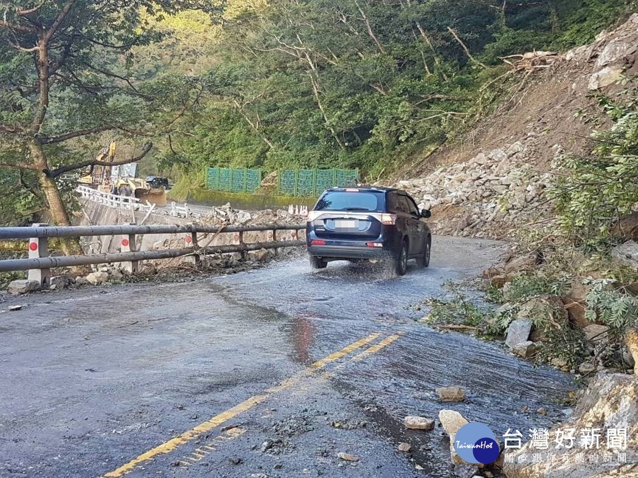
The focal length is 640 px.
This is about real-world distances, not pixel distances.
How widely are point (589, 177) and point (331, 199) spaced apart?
6.61m

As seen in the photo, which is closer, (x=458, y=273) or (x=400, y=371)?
(x=400, y=371)

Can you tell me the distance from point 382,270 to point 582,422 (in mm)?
9753

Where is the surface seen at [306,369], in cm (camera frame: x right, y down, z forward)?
(-11, 122, 596)

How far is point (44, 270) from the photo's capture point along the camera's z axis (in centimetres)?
1016

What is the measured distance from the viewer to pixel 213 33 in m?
72.8

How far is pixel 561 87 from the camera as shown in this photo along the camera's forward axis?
32.7m

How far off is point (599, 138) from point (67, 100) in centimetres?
1806

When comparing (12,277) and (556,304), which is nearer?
(556,304)

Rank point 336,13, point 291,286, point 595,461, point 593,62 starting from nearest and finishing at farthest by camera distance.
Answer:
point 595,461
point 291,286
point 593,62
point 336,13

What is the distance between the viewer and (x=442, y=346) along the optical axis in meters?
7.23

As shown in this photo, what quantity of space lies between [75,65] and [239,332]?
16863 mm

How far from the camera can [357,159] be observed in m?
44.1

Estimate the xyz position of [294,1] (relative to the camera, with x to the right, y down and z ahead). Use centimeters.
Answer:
(-208, -1976, 5328)

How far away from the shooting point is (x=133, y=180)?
51125mm

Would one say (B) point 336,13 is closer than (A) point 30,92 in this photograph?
No

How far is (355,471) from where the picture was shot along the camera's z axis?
3.85m

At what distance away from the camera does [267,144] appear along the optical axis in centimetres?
5434

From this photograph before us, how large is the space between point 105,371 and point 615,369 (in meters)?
4.75

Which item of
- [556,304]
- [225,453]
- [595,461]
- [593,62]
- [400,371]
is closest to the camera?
[595,461]

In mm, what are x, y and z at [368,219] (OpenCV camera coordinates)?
(971, -378, 12625)

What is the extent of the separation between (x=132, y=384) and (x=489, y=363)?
353cm

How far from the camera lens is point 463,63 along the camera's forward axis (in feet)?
143
